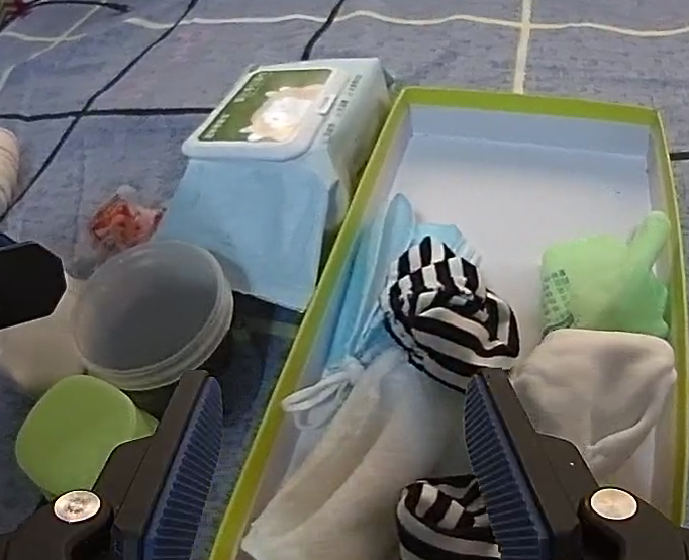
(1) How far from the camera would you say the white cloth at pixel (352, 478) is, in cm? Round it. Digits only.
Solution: 22
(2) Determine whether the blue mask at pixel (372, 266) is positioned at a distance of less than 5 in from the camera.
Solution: no
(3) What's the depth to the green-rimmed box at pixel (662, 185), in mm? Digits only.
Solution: 286
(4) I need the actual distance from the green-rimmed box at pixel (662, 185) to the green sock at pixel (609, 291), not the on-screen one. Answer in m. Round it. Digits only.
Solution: 0.09
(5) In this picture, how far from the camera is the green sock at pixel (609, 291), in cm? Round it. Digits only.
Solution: 24
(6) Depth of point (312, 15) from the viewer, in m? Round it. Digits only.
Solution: 0.52
